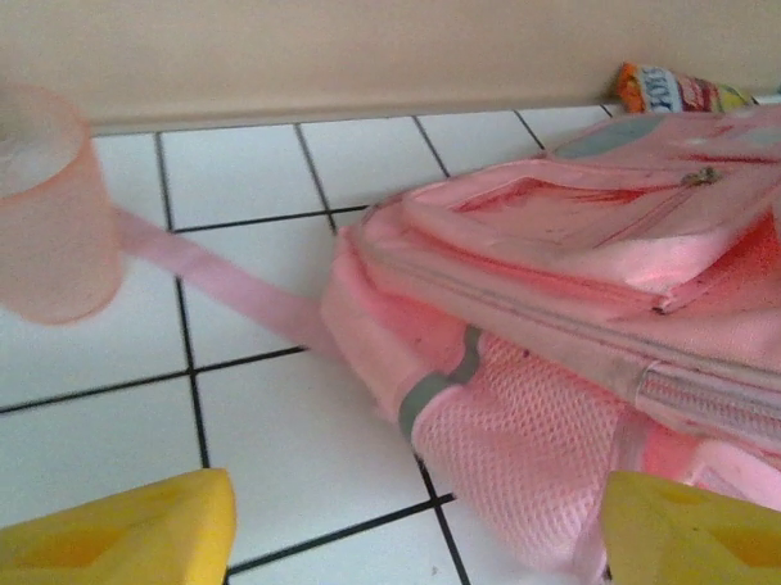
Q1. Working rightmost-first in the camera view, which should be grasped before the other, the loose pink strap at column 217, row 282 or the pink cup at column 45, row 205?
A1. the loose pink strap

Q2. Suppose the loose pink strap at column 217, row 282 stays put and the pink cup at column 45, row 205 is blown toward it. Would the pink cup at column 45, row 205 drift to the right in the photo?
A2. yes

